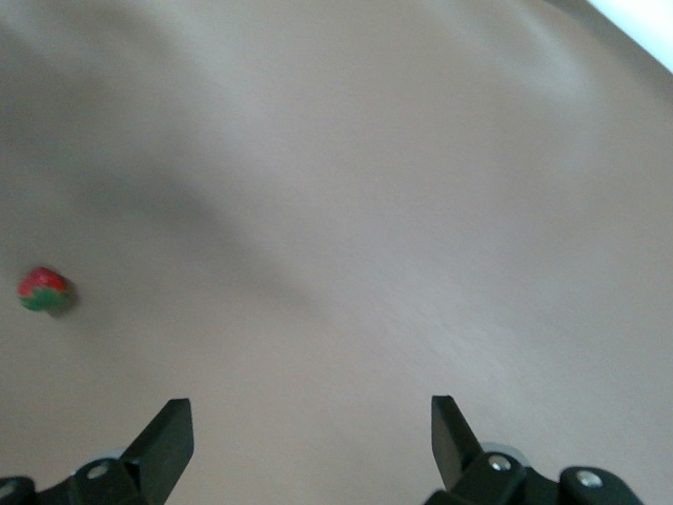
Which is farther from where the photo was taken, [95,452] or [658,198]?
[658,198]

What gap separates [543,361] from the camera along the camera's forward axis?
1.177ft

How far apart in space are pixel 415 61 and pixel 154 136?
23.0 cm

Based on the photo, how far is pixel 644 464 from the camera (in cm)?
36.7

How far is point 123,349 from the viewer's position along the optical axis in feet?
1.098

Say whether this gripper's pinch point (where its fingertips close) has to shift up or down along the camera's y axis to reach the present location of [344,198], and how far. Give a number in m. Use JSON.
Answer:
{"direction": "up", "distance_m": 0.107}

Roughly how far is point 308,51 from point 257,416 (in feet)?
1.022

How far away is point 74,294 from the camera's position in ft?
1.088

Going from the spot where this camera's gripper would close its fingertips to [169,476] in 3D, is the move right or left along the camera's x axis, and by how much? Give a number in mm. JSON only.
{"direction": "left", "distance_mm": 43}

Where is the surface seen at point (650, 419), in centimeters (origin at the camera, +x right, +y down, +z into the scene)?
(28.3, 15.0, 36.6)

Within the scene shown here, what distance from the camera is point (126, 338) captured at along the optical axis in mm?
335

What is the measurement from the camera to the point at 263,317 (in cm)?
34.3

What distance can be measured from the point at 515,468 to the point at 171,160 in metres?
0.326

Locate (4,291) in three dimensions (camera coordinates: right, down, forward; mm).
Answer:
(-272, 31, 328)

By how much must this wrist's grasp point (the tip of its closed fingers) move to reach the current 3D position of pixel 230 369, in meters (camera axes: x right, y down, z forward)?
(-0.080, 0.037, 0.177)

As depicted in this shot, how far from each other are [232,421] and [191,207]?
18.2cm

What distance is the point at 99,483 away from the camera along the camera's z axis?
98mm

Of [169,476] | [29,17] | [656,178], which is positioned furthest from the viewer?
[656,178]

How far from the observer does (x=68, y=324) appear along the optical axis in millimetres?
332

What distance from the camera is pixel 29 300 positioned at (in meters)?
0.320

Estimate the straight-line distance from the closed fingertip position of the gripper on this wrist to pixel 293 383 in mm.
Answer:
190

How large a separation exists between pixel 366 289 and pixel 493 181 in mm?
146

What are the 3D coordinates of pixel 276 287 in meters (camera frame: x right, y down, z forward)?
(-0.053, 0.028, 0.343)

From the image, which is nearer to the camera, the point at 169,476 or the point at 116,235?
the point at 169,476

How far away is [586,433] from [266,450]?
28.4 centimetres

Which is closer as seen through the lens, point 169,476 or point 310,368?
point 169,476

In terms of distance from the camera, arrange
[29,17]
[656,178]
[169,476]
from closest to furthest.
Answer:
[169,476]
[29,17]
[656,178]
